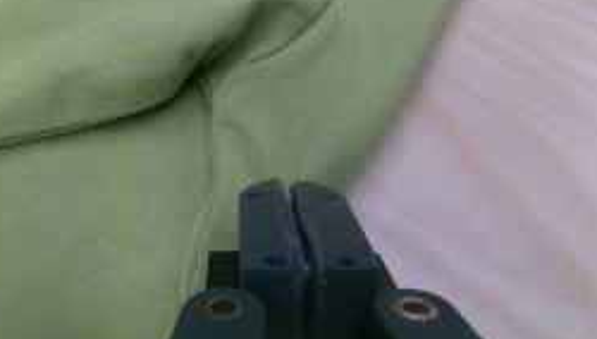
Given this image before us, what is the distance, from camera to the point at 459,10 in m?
0.151

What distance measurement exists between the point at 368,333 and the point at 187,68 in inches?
3.19

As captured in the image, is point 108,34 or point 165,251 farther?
point 108,34

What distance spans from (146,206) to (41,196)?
24 millimetres

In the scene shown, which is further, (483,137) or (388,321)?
(483,137)

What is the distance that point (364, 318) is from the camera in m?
0.073

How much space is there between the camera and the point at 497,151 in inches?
5.21

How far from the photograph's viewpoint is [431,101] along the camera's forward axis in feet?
0.454

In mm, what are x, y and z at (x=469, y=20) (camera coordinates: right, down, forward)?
(47, -41, 152)

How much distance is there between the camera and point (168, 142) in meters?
0.117

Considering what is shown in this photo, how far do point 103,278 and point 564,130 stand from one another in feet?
0.376

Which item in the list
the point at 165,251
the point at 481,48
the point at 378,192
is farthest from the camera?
the point at 481,48

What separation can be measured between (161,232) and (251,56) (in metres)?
0.054

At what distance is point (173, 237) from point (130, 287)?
0.013m

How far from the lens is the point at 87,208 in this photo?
10.4 centimetres

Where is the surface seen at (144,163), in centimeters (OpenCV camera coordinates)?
(-3.4, -0.1, 11.2)

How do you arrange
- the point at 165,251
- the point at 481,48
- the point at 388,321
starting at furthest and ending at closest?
the point at 481,48 → the point at 165,251 → the point at 388,321

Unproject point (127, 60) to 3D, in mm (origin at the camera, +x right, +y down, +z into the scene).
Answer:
(-41, -26, 122)

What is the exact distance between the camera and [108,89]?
0.120 m

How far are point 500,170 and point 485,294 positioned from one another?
3.2 cm

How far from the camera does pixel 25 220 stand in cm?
10.2

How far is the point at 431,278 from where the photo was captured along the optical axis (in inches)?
4.56
